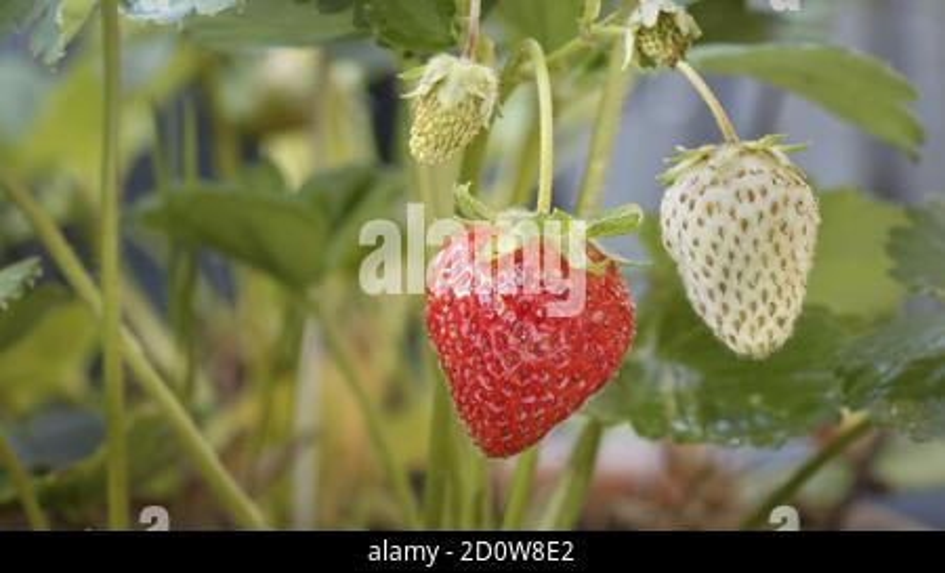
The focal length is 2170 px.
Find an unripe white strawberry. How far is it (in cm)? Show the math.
Position in the image: (742, 240)
Edge pixels: (725, 143), (761, 357)
Apparent span = sqrt((761 - 725)^2 + (357 - 143)^2) = 217 px
Physical span ≈ 3.2 cm
Distance from the camera = focal length * physical span / apparent span = 2170 * 3.2 / 217 = 32.0 cm
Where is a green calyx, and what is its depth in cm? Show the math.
Position in the image: (551, 229)
Edge pixels: (458, 219), (633, 231)
Apparent span = sqrt((633 - 458)^2 + (231 - 219)^2) = 175 px
Physical span ≈ 2.6 cm
Distance from the camera = focal length * physical span / apparent span = 2170 * 2.6 / 175 = 32.2 cm
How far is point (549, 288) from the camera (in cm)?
32.1
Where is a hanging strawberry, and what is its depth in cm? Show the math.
Position in the image: (528, 320)
Edge pixels: (494, 456), (553, 213)
Apparent span = sqrt((553 - 494)^2 + (456 - 213)^2) = 250 px
Physical span ≈ 3.7 cm
Distance from the camera = focal length * physical span / apparent span = 2170 * 3.7 / 250 = 32.1 cm
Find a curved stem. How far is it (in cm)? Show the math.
Position in the image: (366, 412)
Edge pixels: (311, 296), (418, 523)
Apparent span = sqrt((418 - 311)^2 + (523 - 296)^2) = 251 px
Physical span ≈ 5.4 cm
Distance from the camera = focal length * physical span / apparent span = 2170 * 5.4 / 251 = 46.7 cm
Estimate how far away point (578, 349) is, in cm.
32.2
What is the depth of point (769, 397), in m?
0.402
